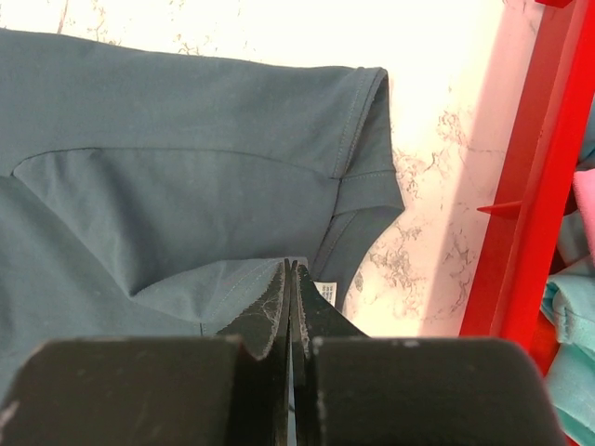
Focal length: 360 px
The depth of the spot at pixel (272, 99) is 0.245m.
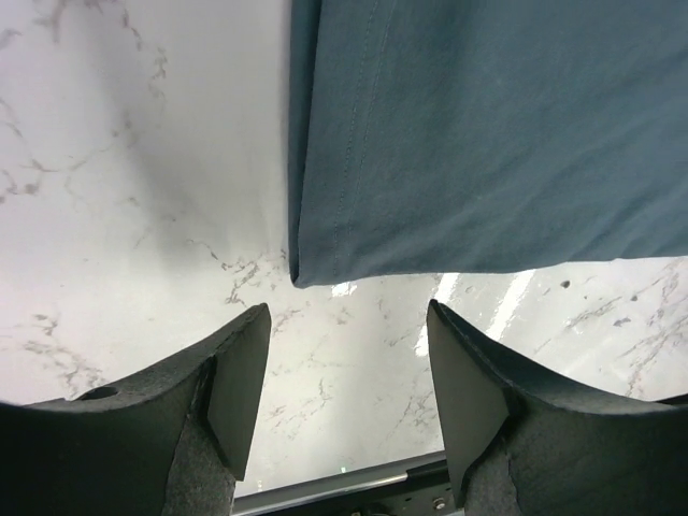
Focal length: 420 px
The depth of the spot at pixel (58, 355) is 0.172m.
